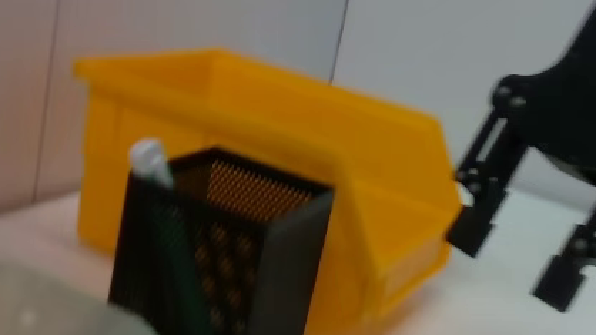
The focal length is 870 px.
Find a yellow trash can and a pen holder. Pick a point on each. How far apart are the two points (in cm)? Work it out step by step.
Yellow trash can: at (381, 151), depth ≈ 58.7 cm
Pen holder: at (218, 251), depth ≈ 37.3 cm
Offset across the image ≈ 7.2 cm
Depth offset = 58.7 − 37.3 = 21.4 cm
Total distance = √(offset across the image² + depth offset²) = √(7.2² + 21.4²) = 22.6 cm
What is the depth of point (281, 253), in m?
0.386
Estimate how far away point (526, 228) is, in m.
0.778
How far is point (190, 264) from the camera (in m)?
0.379
